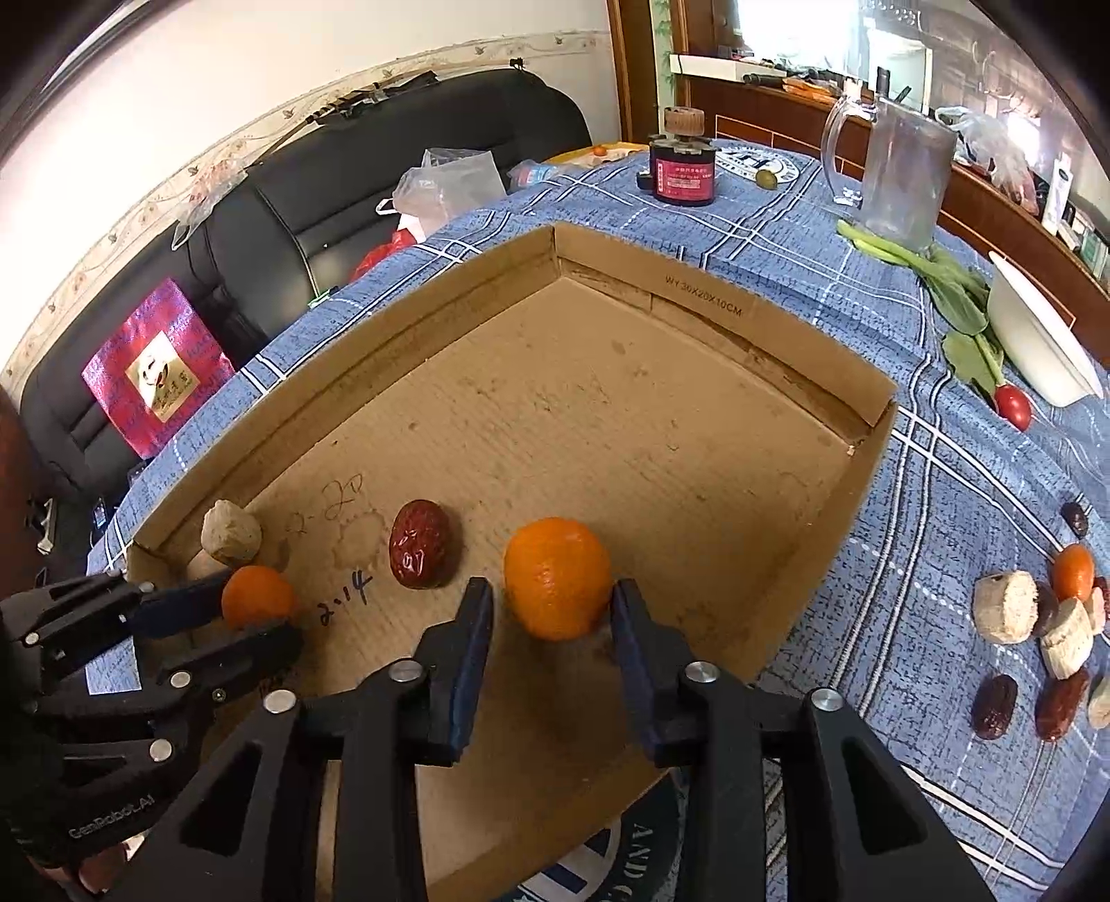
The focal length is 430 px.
Cutting a strip off one side of this photo to lose the dark jar but keep the red date, which side should I cut, right or left?

right

To move the shallow cardboard box at (x=784, y=334) to the centre of the picture, should it be slid left or right?

left

If a cord tied at the lens exactly reached the dark jar, would it be too short for the red date?

no

Poking the shallow cardboard box at (x=784, y=334) so it moves away from the image's vertical centre line: right or left side?

left

If this image were a map with north pointing up, which of the dark jar or the red date would lie further north?

the dark jar

Would an on-camera flash light the dark jar more strongly than the red date?

no

